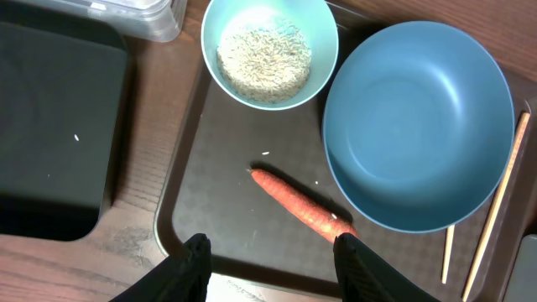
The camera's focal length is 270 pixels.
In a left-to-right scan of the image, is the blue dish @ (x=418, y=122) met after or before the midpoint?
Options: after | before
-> after
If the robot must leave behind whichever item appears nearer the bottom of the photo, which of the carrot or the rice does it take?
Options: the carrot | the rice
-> the rice
